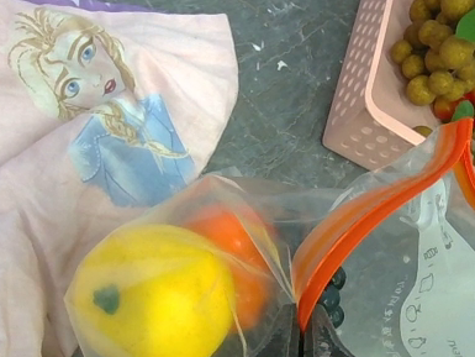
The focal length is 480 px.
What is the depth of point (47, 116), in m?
0.303
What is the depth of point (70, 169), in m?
0.286
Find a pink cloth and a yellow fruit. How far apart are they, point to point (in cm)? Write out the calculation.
Pink cloth: pixel (59, 121), depth ~ 30.8 cm
Yellow fruit: pixel (149, 298), depth ~ 24.8 cm
Gap in the image plane ~ 13.3 cm
Depth gap = 30.8 - 24.8 = 6.0 cm
Distance = sqrt(gap in the image plane**2 + depth gap**2) = sqrt(13.3**2 + 6.0**2) = 14.6 cm
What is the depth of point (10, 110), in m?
0.290
